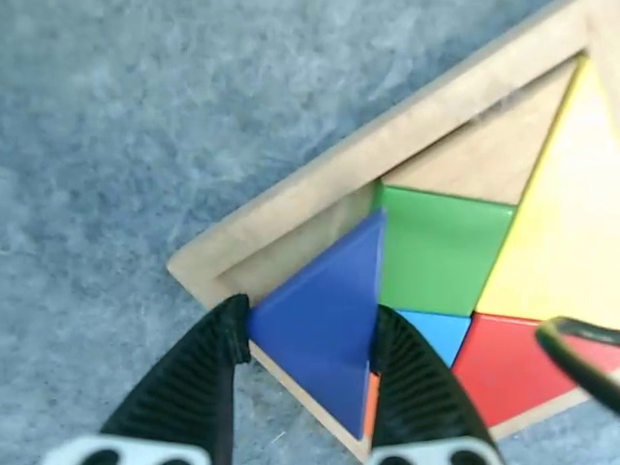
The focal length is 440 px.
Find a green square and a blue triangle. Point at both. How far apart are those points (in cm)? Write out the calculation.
Green square: at (444, 239), depth ~ 11.3 cm
Blue triangle: at (313, 325), depth ~ 11.1 cm
Offset in the image plane ~ 4.0 cm
Depth offset = 11.3 - 11.1 = 0.2 cm
Distance = sqrt(offset in the image plane**2 + depth offset**2) = sqrt(4.0**2 + 0.2**2) = 4.0 cm
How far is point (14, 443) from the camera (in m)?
0.150
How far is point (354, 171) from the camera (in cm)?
10.5
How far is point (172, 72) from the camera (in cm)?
9.9
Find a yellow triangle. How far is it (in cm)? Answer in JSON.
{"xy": [556, 268], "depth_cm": 12.0}
